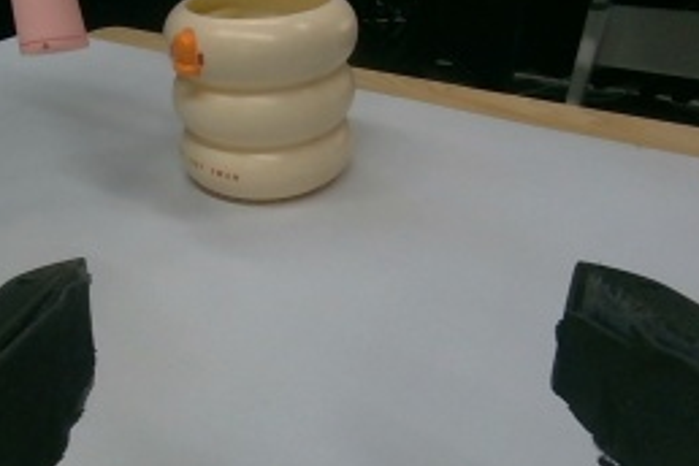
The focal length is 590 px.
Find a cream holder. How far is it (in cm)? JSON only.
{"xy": [264, 36], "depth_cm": 27.5}
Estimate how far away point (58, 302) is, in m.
0.08
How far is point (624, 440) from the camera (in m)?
0.08
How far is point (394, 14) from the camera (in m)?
1.79
